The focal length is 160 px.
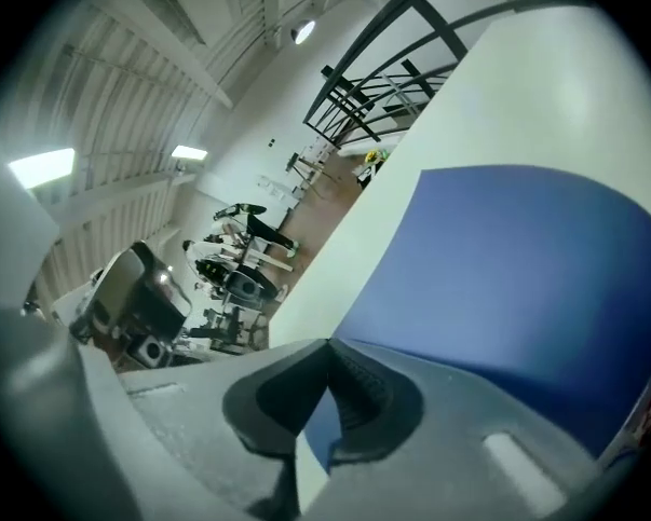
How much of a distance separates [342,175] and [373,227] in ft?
9.723

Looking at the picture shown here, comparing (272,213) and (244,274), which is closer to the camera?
(244,274)

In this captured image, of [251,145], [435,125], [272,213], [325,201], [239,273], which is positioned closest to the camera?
[435,125]

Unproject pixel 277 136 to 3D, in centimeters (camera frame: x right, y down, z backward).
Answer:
(-118.2, -305.5, -338.7)

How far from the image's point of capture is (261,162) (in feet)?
11.853

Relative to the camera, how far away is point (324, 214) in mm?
2679

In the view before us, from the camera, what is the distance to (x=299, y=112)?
3161 millimetres

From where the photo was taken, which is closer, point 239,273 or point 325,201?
point 239,273

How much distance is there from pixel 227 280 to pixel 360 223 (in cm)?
220.4

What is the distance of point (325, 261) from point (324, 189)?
3280mm

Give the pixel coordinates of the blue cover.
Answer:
[521,273]

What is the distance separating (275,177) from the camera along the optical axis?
153.78 inches

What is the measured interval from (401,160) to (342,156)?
3.606 meters

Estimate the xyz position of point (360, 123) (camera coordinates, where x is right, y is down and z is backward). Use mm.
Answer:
(381, -1537, -1494)

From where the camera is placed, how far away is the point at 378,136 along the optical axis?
1.668 meters

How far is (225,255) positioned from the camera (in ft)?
6.421

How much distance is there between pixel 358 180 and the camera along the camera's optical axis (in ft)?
5.624

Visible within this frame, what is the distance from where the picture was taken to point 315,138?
3.631 metres
